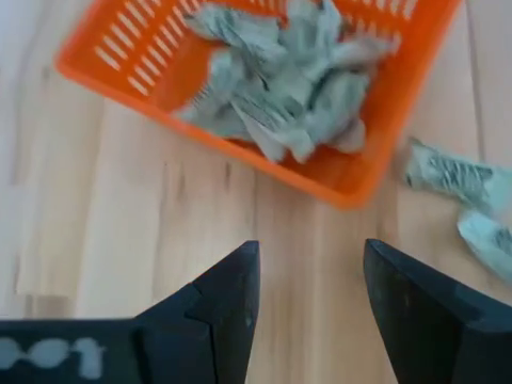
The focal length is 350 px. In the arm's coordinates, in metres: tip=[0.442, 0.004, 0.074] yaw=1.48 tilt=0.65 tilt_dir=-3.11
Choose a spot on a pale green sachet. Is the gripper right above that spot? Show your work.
Pale green sachet: at (500, 246)
Where the gripper would land: (317, 272)
Error right in the image ≈ 0.088 m
Error up in the image ≈ 0.010 m
Image right, in the arm's axes = (cos(yaw), sin(yaw)) = (cos(1.48), sin(1.48)) = (0.091, 0.996)
Image up, in the arm's axes = (-sin(yaw), cos(yaw)) = (-0.996, 0.091)
Move = error right × image right + error up × image up = 0.088 × (0.091, 0.996) + 0.010 × (-0.996, 0.091) = (-0.002, 0.089) m
New position = tip + move = (0.442, 0.004) + (-0.002, 0.089) = (0.440, 0.093) m
Distance to move = √((-0.002)² + 0.089²) = 0.089 m
Lined up (within 0.02 m)? 0.089 ≥ 0.02, so no
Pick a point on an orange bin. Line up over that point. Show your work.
Orange bin: at (133, 54)
Where the gripper would land: (317, 272)
Error right in the image ≈ -0.096 m
Error up in the image ≈ 0.114 m
Image right, in the arm's axes = (cos(yaw), sin(yaw)) = (cos(1.48), sin(1.48)) = (0.091, 0.996)
Image up, in the arm's axes = (-sin(yaw), cos(yaw)) = (-0.996, 0.091)
Move = error right × image right + error up × image up = -0.096 × (0.091, 0.996) + 0.114 × (-0.996, 0.091) = (-0.122, -0.085) m
New position = tip + move = (0.442, 0.004) + (-0.122, -0.085) = (0.320, -0.081) m
Distance to move = √((-0.122)² + (-0.085)²) = 0.149 m
Already lined up (within 0.02 m)? 0.149 ≥ 0.02, so no
